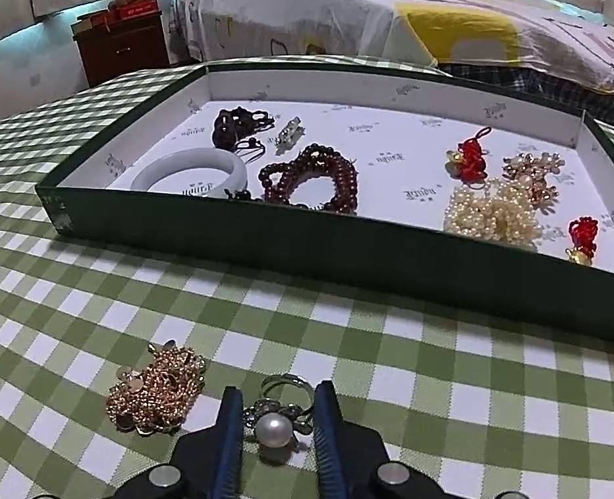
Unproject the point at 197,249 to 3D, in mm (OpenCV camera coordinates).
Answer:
(-49, 0, 178)

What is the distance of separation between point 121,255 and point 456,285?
156mm

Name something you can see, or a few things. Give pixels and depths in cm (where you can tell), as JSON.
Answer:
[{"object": "green checked cloth", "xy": [520, 440], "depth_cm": 11.0}, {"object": "pearl ring", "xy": [275, 425]}, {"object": "green tray", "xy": [356, 259], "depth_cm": 15.4}, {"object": "white bangle", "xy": [190, 171]}, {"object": "gold chain", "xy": [153, 391]}]

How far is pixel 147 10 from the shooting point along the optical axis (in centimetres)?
169.6

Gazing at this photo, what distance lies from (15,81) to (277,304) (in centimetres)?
259.8

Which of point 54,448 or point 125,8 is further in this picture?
point 125,8

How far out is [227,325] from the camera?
15.2 cm

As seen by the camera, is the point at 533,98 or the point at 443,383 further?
the point at 533,98

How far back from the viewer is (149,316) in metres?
0.16

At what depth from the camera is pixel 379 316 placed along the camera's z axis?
6.04 inches

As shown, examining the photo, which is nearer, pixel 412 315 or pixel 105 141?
pixel 412 315

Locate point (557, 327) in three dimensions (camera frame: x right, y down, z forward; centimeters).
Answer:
(10.5, 2.9, 14.3)

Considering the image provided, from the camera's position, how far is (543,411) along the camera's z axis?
4.62 inches

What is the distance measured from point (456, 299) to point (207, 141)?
0.675ft

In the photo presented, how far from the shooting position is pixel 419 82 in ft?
0.96

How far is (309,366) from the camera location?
0.449ft

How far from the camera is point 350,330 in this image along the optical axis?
14.8 centimetres

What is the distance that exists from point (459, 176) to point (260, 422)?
7.37 inches
